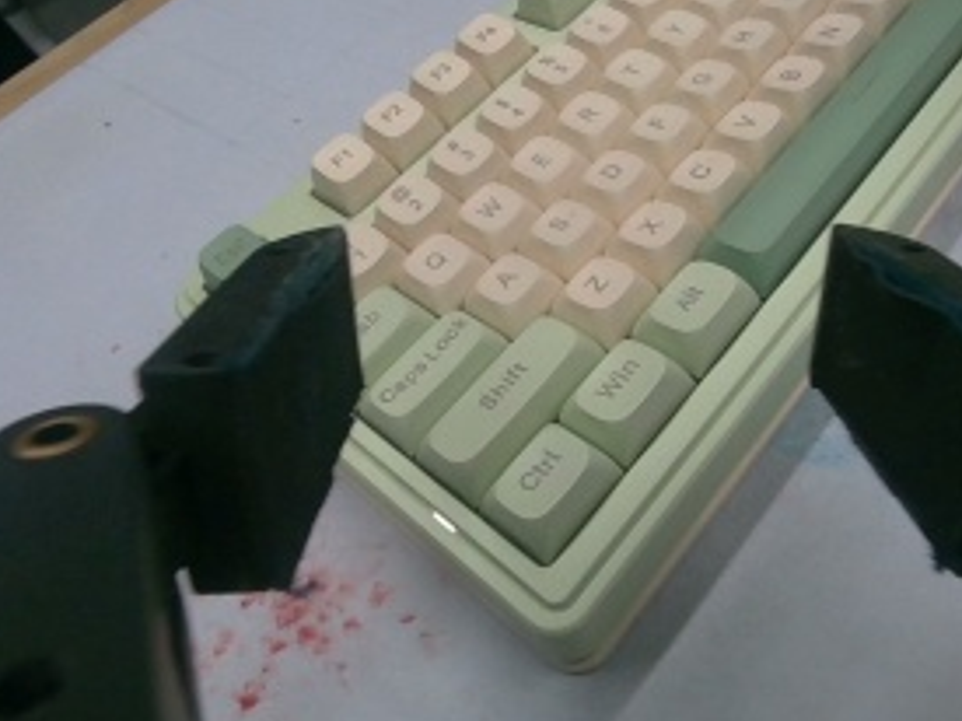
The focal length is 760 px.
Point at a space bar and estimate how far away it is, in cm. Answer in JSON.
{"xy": [757, 243], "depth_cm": 15.9}
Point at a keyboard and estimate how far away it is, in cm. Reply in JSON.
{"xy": [736, 82], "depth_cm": 19.1}
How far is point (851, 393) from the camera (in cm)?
10.4
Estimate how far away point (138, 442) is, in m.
0.074
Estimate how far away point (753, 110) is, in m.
0.181
